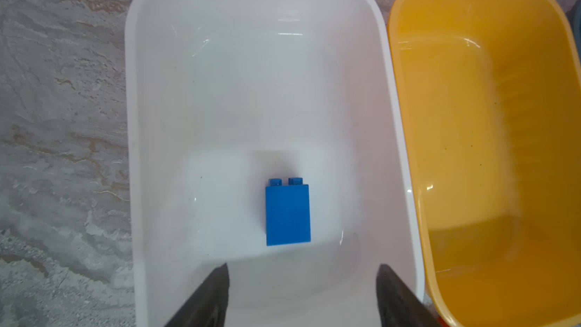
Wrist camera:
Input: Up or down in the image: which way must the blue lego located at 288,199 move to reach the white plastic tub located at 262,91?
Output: up
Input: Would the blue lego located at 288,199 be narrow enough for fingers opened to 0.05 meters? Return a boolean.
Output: true
